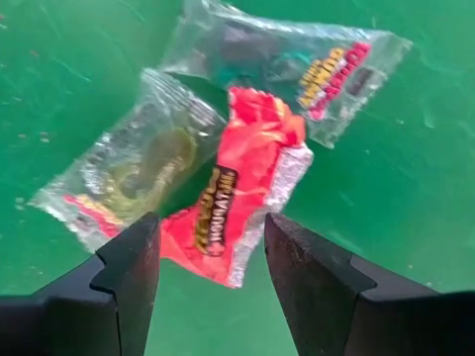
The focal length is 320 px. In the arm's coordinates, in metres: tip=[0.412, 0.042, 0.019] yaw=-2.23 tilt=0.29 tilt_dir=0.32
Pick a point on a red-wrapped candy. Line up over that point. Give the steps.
Red-wrapped candy: pixel (243, 172)
Where the gripper would land: (222, 231)
Error right in the image: about 0.007 m
Error up in the image: about 0.022 m
Image right, in the arm's axes = (cos(yaw), sin(yaw)) = (cos(-2.23), sin(-2.23)) = (-0.612, -0.790)
Image up, in the arm's axes = (-sin(yaw), cos(yaw)) = (0.790, -0.612)
Move = error right * image right + error up * image up = 0.007 * (-0.612, -0.790) + 0.022 * (0.790, -0.612) = (0.013, -0.019) m
New position = tip + move = (0.412, 0.042) + (0.013, -0.019) = (0.425, 0.023) m
Distance to move = sqrt(0.013^2 + (-0.019)^2) = 0.023 m
Lined up before the move (within 0.02 m)? 0.023 >= 0.02, so no
